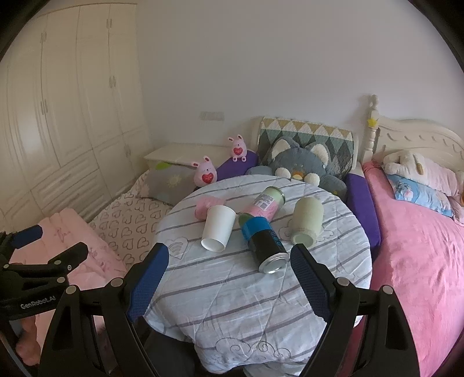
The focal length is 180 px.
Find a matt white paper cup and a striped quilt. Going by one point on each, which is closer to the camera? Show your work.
Matt white paper cup: at (221, 216), depth ≈ 39.4 cm
Striped quilt: at (240, 316), depth ≈ 26.4 cm
Depths: 26.4 < 39.4
Closer to the camera: striped quilt
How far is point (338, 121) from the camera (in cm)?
102.0
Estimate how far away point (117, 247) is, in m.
0.95
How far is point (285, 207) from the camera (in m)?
0.50
